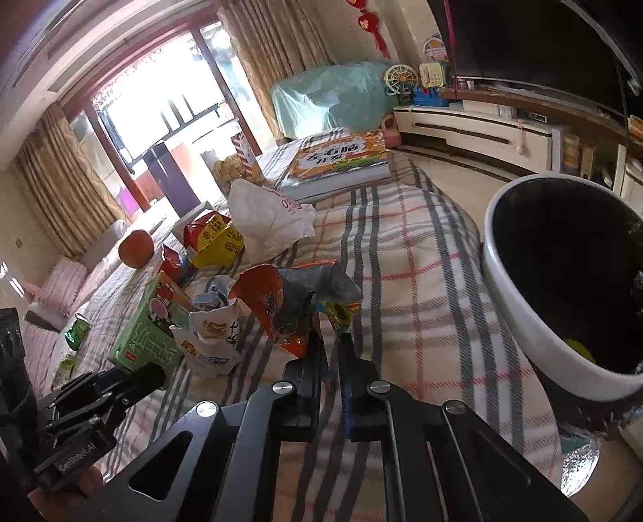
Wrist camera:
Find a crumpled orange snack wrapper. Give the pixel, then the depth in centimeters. (281, 304), 10.7cm
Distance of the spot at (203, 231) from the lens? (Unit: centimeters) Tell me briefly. 25.7cm from the camera.
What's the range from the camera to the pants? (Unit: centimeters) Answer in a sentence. I don't see any pants in this image.
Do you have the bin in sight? yes
